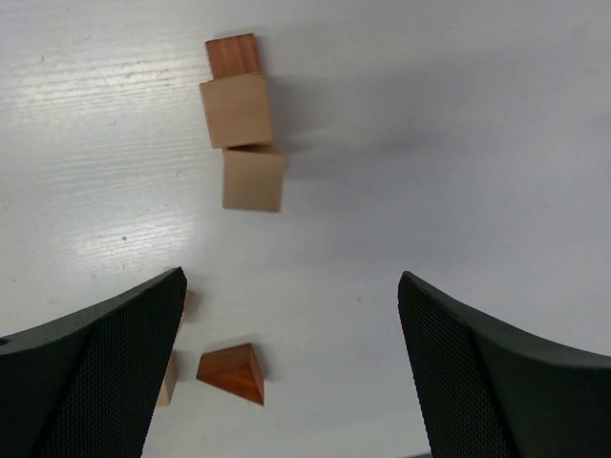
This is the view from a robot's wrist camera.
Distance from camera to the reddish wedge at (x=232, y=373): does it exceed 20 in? No
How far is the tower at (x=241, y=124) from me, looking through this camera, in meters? 0.177 m
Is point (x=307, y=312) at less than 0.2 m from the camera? No
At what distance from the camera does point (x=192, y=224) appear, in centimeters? 26.9 cm
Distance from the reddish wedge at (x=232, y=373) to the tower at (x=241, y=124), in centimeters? 19.1 cm
